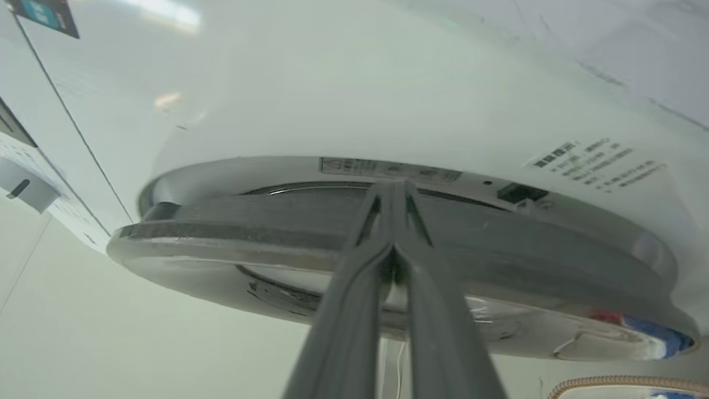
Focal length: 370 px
Out of the surface at (621, 108) and the surface at (231, 368), the one further from the camera is the surface at (231, 368).
Along the camera's viewing axis, the surface at (303, 122) is 15.9 cm out.
Of the two, the surface at (422, 103) and the surface at (142, 302), the farther is the surface at (142, 302).
Along the camera's viewing axis, the surface at (180, 134) is 18.4 cm out.
The straight-line distance between the surface at (581, 106) and the surface at (142, 302) is 125.6 cm.
The real-world distance between the surface at (303, 122) and the surface at (422, 103) is approximately 5.1 cm.
